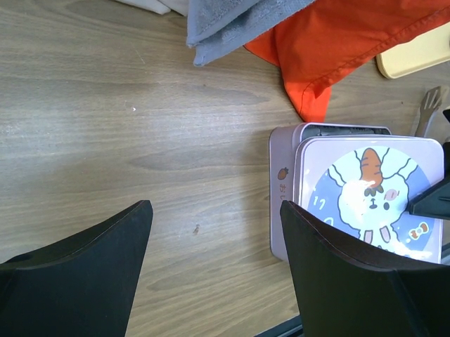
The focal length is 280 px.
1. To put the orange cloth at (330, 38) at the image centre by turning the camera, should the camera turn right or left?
Right.
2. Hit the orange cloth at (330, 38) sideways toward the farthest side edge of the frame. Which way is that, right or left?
Left.
